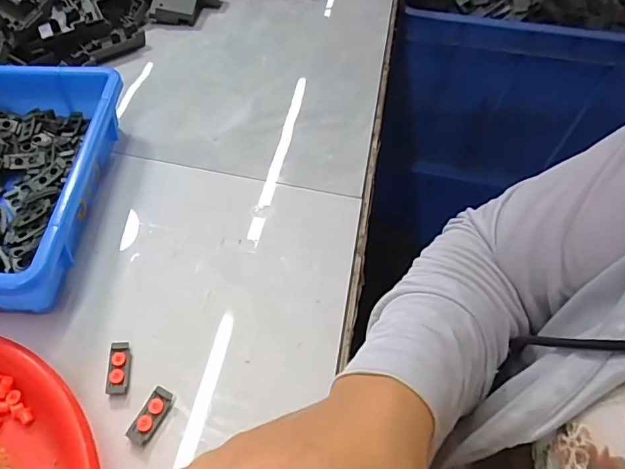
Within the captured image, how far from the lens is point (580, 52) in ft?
2.752

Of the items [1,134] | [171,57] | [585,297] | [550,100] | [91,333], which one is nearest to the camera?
[585,297]

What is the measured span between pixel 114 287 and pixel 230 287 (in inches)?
3.58

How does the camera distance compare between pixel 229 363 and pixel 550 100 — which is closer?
pixel 229 363

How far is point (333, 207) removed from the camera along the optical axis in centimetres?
43.6

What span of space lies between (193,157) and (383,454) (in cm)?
33.4

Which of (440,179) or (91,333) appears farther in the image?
(440,179)

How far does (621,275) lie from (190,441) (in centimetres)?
25.1

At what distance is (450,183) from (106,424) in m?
0.935

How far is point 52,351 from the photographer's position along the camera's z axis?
325mm

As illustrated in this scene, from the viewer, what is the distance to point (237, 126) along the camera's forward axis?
1.620ft

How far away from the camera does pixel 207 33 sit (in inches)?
23.11

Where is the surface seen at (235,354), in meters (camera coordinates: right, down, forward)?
(-0.056, 0.084, 0.339)

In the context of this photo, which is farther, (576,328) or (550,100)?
(550,100)

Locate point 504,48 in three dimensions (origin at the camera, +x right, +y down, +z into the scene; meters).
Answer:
(0.325, -0.324, 0.863)

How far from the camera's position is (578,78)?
2.881ft

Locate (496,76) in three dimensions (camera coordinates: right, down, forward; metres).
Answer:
(0.330, -0.291, 0.917)

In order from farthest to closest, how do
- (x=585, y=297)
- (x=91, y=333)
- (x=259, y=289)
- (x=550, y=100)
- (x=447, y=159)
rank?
(x=447, y=159), (x=550, y=100), (x=259, y=289), (x=91, y=333), (x=585, y=297)

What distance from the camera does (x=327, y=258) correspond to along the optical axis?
1.319 feet

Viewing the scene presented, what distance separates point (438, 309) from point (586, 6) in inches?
44.70

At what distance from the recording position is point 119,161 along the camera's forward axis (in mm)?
442

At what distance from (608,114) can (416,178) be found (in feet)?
1.162

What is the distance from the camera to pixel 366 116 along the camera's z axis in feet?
1.727
